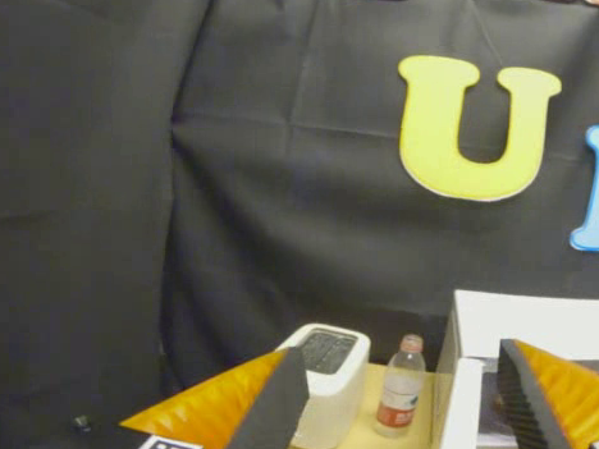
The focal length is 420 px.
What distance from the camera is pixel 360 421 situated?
67.1 centimetres

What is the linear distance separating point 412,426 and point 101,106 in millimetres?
870

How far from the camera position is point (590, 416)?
0.081 m

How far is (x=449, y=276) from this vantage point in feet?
2.640

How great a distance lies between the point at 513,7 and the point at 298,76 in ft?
1.769

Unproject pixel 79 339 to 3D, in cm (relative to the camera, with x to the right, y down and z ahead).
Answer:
(-45.5, 27.3, 71.4)

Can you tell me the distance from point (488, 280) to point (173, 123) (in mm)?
802

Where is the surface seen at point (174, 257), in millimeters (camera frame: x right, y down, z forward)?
(-302, 96, 954)

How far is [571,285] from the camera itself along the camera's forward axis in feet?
2.431

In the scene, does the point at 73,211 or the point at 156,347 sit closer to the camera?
the point at 73,211

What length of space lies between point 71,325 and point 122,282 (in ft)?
0.525

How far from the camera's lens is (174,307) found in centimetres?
99.3

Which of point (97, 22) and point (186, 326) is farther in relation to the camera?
point (186, 326)

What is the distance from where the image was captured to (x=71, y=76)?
2.010 feet

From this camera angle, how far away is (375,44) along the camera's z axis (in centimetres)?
80.6

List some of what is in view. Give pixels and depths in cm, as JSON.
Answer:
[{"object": "small bottle", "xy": [399, 386], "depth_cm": 60.4}, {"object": "white toaster", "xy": [329, 376], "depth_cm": 56.0}, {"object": "white microwave", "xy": [591, 333], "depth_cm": 49.1}]

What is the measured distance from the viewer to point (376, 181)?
81.3cm
